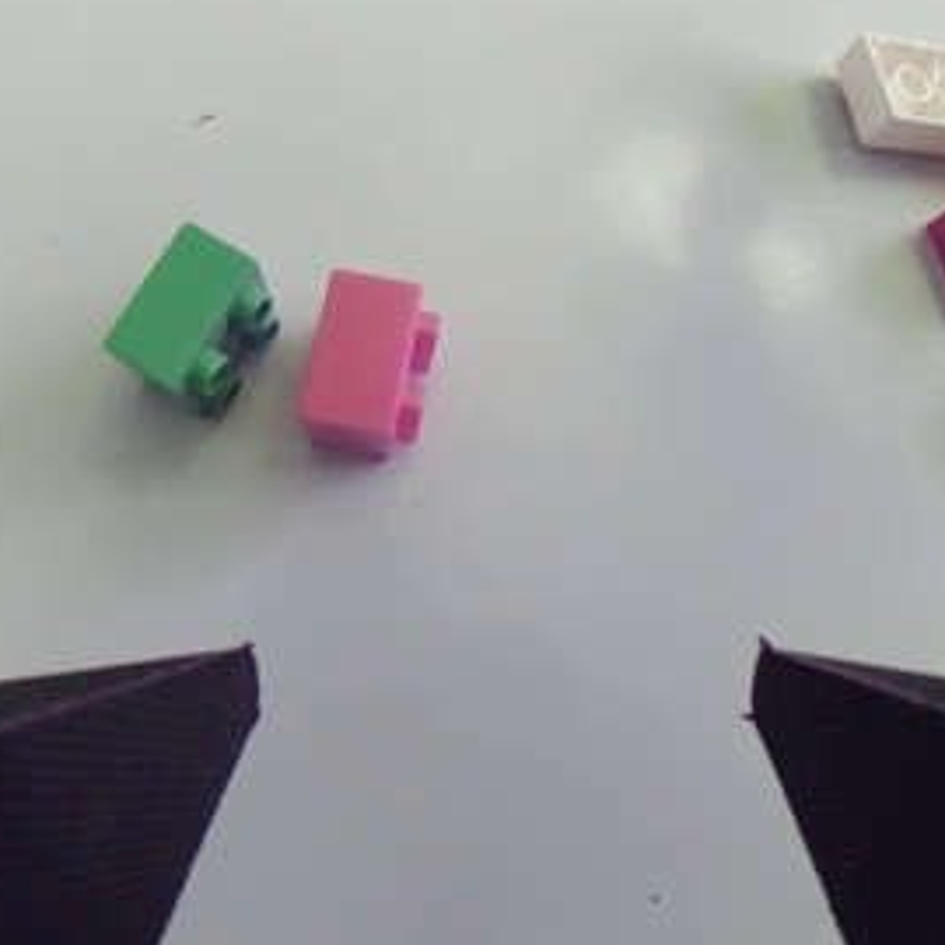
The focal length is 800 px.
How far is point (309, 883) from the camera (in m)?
0.163
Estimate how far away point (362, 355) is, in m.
0.151
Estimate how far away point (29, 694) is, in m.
0.065
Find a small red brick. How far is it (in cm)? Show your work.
Location: (365, 362)
Edges: (310, 354), (420, 374)
Apparent size = √((420 - 310)² + (374 - 354)²) = 112 px
Real size ≈ 2.2 cm
Depth = focal length × real size / apparent size = 800 × 2.2 / 112 = 15.7 cm
